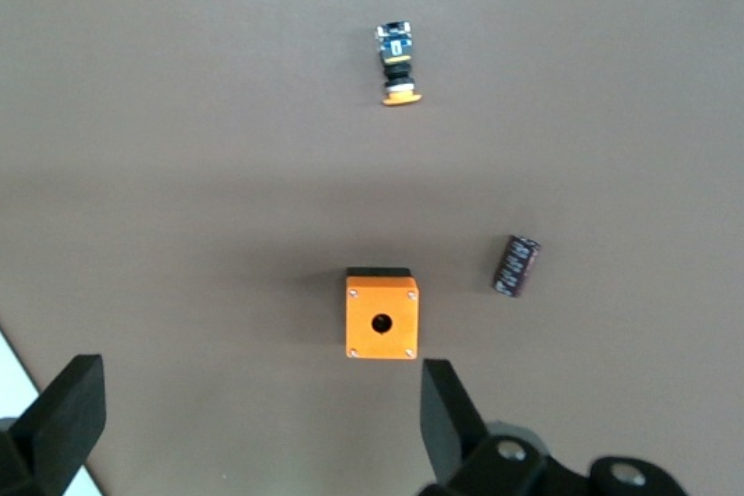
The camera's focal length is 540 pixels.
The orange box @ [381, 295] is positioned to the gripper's right.
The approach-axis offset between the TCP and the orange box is 37.9 cm.
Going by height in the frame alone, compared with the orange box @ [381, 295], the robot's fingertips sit lower.
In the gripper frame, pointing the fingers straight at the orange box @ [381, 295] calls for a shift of 9.4 cm right and 10.8 cm down.
